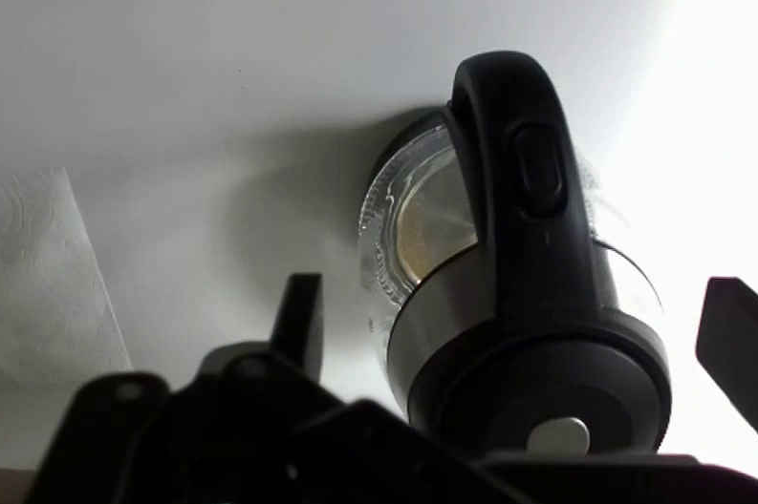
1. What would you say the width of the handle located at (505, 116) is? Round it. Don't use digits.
Two inches
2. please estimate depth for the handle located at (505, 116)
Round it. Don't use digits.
Eleven inches
